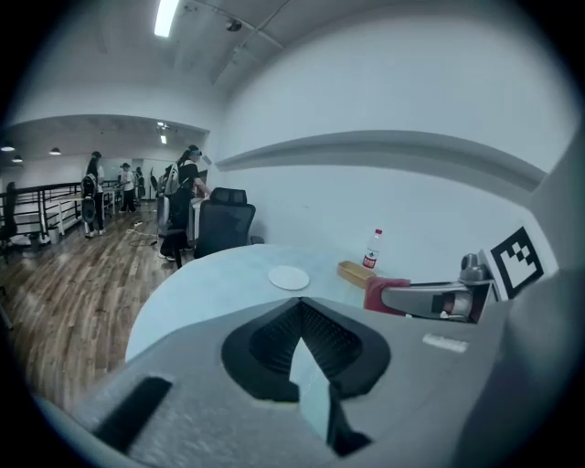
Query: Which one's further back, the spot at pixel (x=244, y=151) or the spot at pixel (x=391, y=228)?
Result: The spot at pixel (x=244, y=151)
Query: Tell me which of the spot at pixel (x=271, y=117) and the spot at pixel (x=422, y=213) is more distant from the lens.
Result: The spot at pixel (x=271, y=117)
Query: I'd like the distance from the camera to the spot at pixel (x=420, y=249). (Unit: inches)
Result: 23.3 inches
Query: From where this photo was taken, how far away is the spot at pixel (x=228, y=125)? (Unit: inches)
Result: 71.6 inches
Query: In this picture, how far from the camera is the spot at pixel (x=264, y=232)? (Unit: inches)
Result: 58.8 inches
